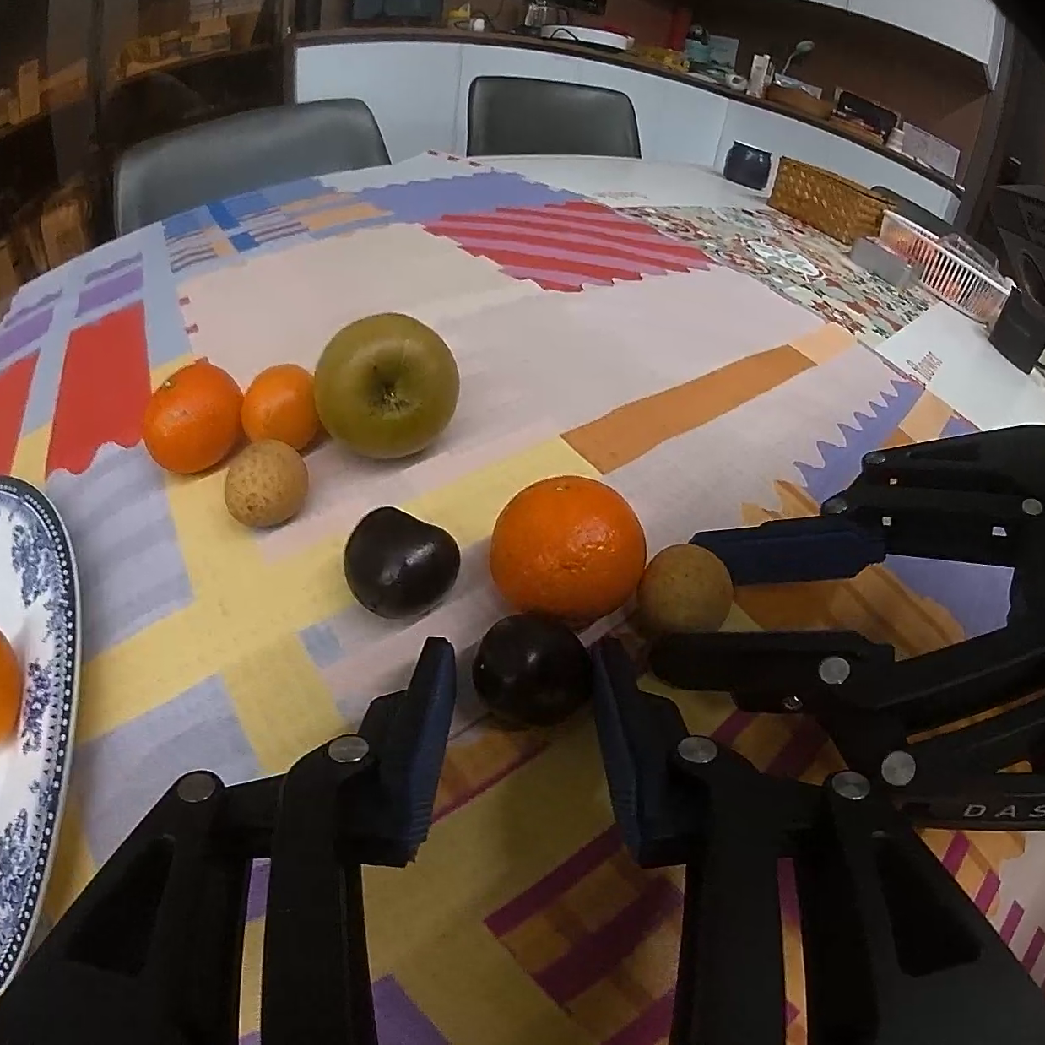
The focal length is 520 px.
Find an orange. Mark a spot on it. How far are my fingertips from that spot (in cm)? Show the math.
Where the fingertips would meet: pixel (521, 656), depth ≈ 13.1 cm
Orange: pixel (567, 544), depth ≈ 12.0 cm
Forward = object depth - fingertip depth = 12.0 - 13.1 = -1.1 cm
Right of the fingertips ≈ 1.1 cm
Down from the fingertips ≈ -3.0 cm
Total distance = √(forward² + right² + down²) = √((-1.1)² + 1.1² + (-3.0)²) = 3.4 cm
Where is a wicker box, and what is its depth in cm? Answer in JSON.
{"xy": [834, 204], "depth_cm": 56.5}
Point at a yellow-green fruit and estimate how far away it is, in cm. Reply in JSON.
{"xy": [684, 593], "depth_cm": 12.5}
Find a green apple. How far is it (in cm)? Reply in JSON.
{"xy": [389, 380], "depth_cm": 15.1}
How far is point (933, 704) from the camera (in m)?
0.072
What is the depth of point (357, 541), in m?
0.127
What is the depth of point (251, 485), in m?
0.137
